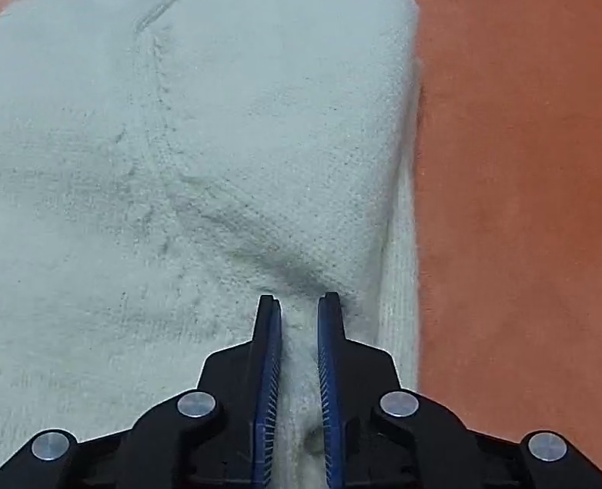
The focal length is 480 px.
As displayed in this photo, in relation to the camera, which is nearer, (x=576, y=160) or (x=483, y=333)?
(x=483, y=333)

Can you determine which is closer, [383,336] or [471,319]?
[383,336]

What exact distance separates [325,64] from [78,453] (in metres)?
0.139

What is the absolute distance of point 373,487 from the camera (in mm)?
70

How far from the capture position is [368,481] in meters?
0.070

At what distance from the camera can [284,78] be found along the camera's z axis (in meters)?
0.155

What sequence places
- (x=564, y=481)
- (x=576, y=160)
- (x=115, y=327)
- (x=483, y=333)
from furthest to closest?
(x=576, y=160)
(x=483, y=333)
(x=115, y=327)
(x=564, y=481)

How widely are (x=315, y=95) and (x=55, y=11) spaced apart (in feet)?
0.523

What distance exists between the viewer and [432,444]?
71 millimetres

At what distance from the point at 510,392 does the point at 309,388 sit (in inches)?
2.95

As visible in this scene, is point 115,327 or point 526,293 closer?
point 115,327

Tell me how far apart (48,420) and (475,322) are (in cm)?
14.0

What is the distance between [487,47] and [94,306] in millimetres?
217

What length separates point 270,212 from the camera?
0.434 feet

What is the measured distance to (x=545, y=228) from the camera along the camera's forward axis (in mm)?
168

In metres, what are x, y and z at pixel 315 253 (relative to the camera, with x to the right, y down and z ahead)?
(0.004, 0.002, 0.127)

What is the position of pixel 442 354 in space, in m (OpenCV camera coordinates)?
(0.047, 0.038, 0.154)

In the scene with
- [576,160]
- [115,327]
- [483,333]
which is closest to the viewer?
[115,327]

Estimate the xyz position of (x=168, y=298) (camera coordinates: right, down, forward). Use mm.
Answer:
(-38, 16, 133)

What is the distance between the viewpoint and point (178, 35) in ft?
0.573

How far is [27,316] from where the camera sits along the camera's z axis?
13.0 centimetres

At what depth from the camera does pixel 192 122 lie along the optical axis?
0.149 meters

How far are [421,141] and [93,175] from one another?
13.2 cm
